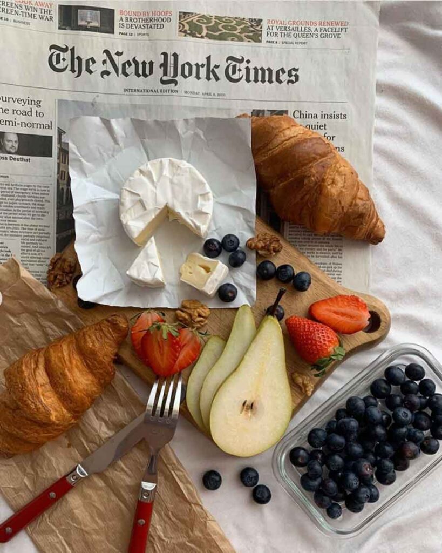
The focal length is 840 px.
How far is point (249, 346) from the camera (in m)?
0.728
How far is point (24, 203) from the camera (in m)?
0.771
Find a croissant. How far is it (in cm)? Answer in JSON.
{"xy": [312, 180], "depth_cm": 72.4}
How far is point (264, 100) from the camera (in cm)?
78.4
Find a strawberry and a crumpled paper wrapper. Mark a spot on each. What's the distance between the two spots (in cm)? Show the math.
Strawberry: at (341, 314), depth ≈ 73.4 cm
Crumpled paper wrapper: at (172, 239), depth ≈ 75.8 cm
Offset across the image ≈ 16.3 cm
Depth offset = 75.8 - 73.4 = 2.4 cm
Distance = √(offset across the image² + depth offset²) = √(16.3² + 2.4²) = 16.5 cm
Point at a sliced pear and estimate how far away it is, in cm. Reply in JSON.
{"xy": [254, 397], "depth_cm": 72.0}
